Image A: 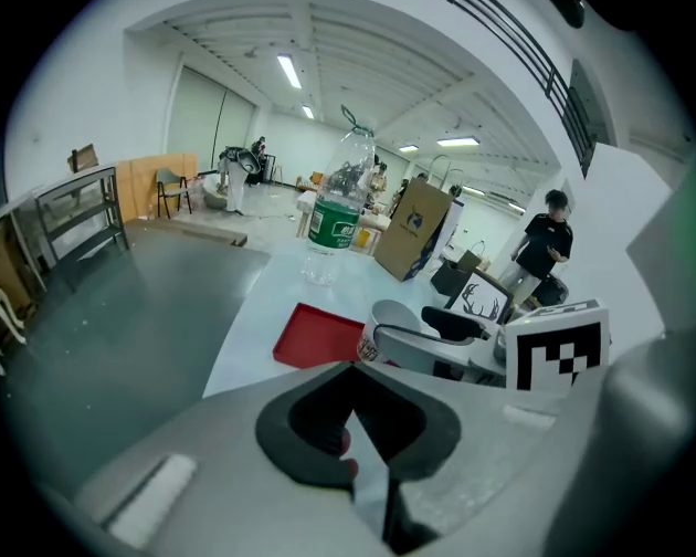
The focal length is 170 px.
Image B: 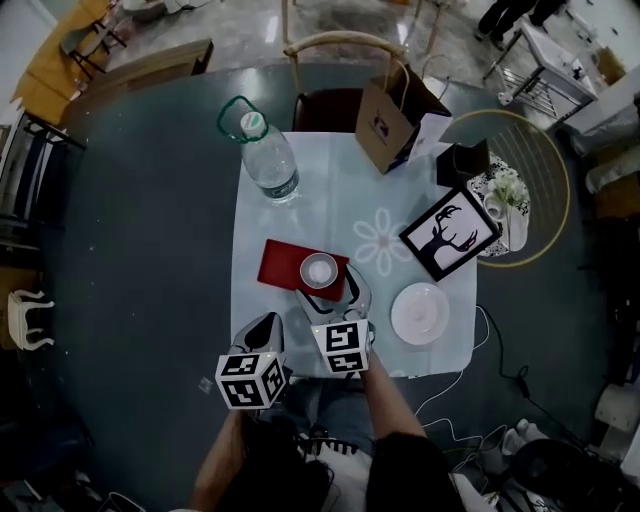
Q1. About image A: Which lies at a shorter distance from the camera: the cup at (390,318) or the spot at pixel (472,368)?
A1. the spot at pixel (472,368)

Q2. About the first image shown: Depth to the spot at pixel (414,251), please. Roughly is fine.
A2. 430 millimetres

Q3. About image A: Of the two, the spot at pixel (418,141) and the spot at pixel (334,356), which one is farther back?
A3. the spot at pixel (418,141)

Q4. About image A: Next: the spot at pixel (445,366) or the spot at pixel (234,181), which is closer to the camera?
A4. the spot at pixel (445,366)

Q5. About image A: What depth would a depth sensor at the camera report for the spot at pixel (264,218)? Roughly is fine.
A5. 2741 millimetres

